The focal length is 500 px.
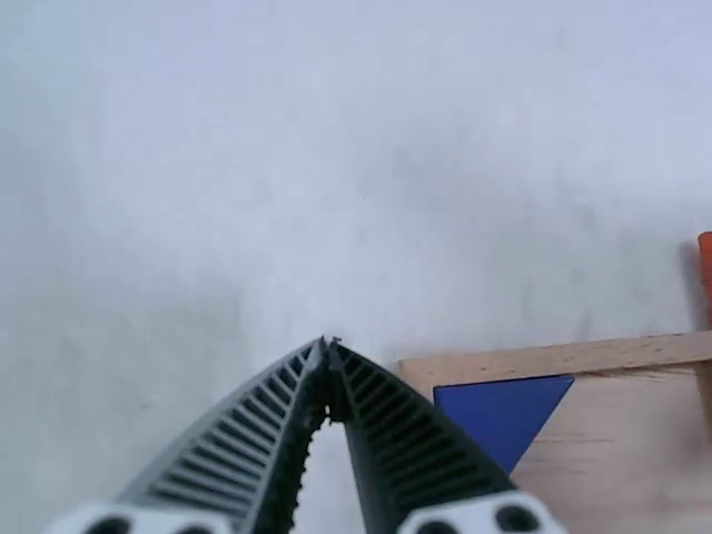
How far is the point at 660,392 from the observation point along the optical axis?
0.173 meters

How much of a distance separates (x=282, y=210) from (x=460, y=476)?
11.9 cm

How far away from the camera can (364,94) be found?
0.194 m

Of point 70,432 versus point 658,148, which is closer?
point 70,432

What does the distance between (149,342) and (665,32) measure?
0.784ft

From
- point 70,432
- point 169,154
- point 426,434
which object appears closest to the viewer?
point 426,434

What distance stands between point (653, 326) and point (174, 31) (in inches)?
8.25

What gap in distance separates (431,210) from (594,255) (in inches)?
2.45

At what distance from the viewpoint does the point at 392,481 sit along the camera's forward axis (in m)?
0.085

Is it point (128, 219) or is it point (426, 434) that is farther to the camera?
point (128, 219)

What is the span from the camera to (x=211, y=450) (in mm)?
89

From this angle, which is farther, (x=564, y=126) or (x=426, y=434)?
(x=564, y=126)

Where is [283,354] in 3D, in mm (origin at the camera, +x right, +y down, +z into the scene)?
(-24, 29, 168)

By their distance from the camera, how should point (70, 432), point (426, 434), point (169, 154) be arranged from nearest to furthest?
point (426, 434) → point (70, 432) → point (169, 154)

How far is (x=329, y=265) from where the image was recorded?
0.177m

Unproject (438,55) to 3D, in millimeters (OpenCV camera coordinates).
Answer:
(33, -85, 201)

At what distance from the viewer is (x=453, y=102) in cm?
19.7

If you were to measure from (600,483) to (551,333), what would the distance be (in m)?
0.050

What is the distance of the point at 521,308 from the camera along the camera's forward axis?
178 mm

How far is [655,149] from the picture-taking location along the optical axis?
198mm

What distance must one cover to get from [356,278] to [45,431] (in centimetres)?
11.0

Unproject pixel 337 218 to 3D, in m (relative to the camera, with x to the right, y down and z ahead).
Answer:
(-0.006, -0.018, 0.181)

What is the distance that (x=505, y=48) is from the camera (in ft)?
0.670
